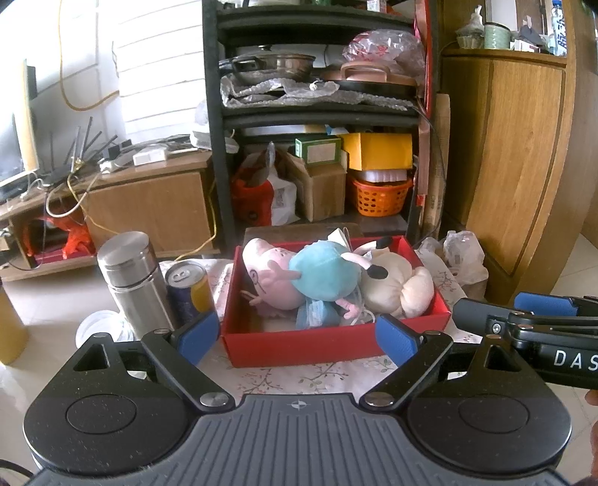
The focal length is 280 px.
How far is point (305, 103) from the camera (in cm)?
59.5
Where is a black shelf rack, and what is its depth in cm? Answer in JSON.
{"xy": [277, 24], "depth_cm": 49.4}
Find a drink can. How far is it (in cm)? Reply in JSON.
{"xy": [190, 294], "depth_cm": 31.0}
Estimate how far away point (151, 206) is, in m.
0.70
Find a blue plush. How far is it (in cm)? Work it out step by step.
Pixel: (329, 277)
Opposite edges: (305, 247), (342, 298)
Span in the image = √((342 − 305)² + (298 − 247)²) = 63 px
Actual span ≈ 7.5 cm
Depth = focal length × actual span / span in the image = 280 × 7.5 / 63 = 33.3 cm
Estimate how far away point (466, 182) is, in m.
0.83
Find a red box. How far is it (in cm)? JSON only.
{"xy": [322, 345], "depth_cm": 32.0}
